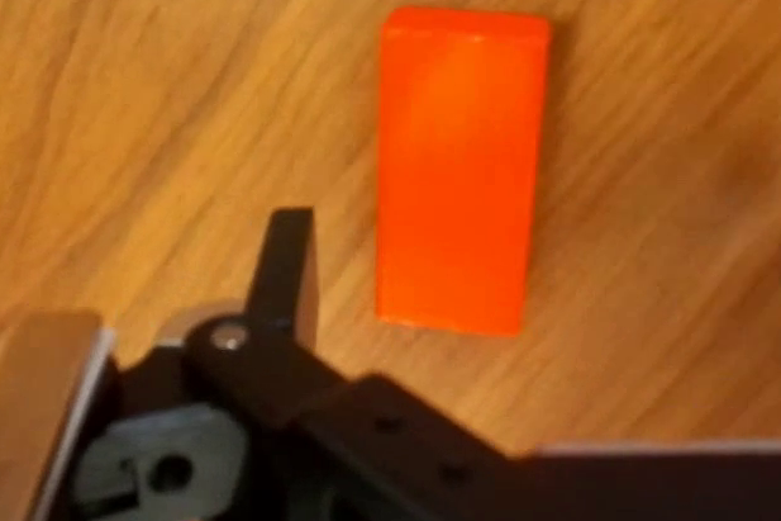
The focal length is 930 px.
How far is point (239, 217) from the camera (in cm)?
19.9
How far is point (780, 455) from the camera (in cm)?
9.3
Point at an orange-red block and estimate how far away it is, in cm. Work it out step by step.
Pixel: (461, 56)
Endpoints: (379, 162), (535, 177)
Apparent size = √((535 − 379)² + (177 − 162)²) = 157 px
Real size ≈ 2.9 cm
Distance from the camera = focal length × real size / apparent size = 930 × 2.9 / 157 = 17.2 cm
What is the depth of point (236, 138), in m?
0.191
